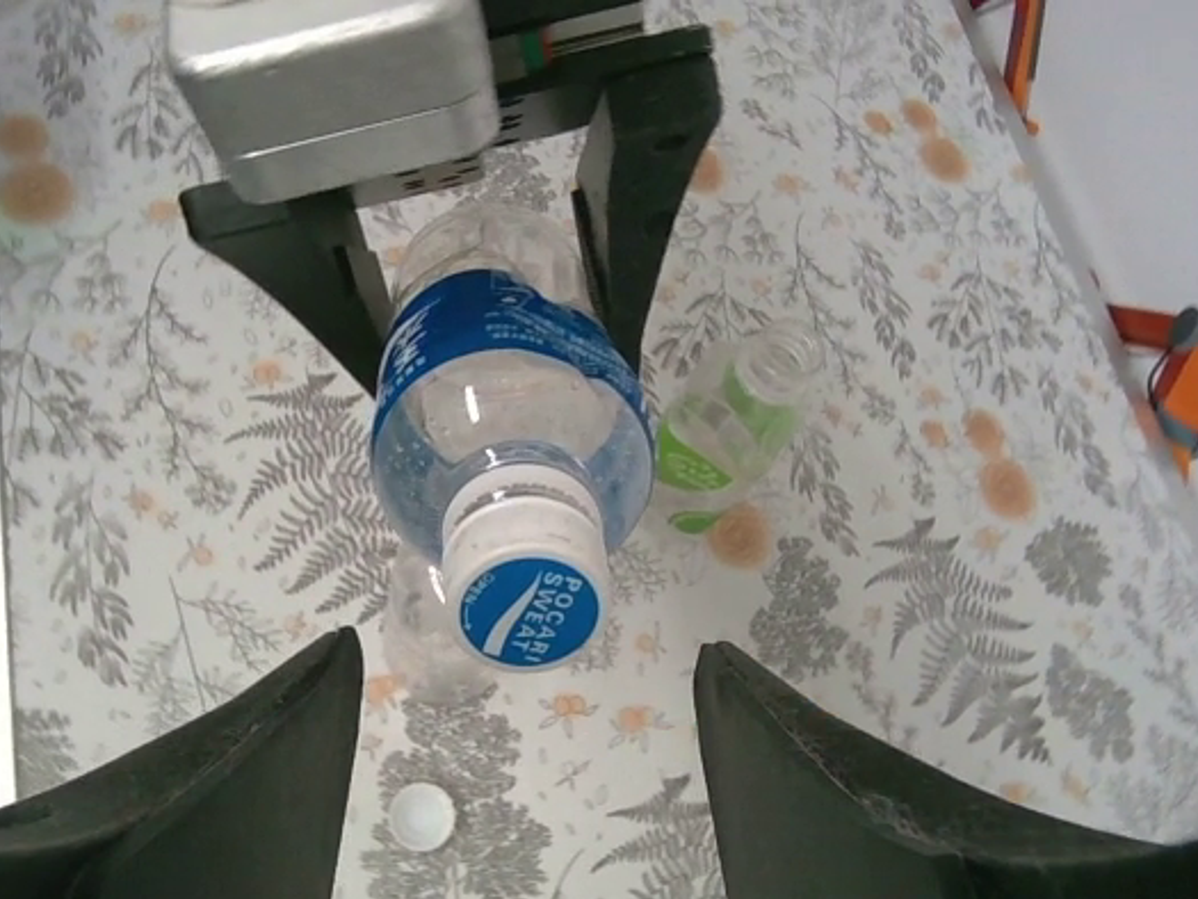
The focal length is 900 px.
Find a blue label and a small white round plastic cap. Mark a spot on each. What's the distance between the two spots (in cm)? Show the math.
Blue label: pixel (496, 318), depth ≈ 18.9 cm
Small white round plastic cap: pixel (423, 808), depth ≈ 42.0 cm
Gap across the image ≈ 17.7 cm
Depth gap = 42.0 − 18.9 = 23.1 cm
Total distance = √(gap across the image² + depth gap²) = √(17.7² + 23.1²) = 29.1 cm
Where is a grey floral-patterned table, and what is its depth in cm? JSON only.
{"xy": [900, 619], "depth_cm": 52.4}
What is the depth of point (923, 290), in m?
0.613
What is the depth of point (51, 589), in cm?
42.9
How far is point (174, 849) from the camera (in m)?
0.073
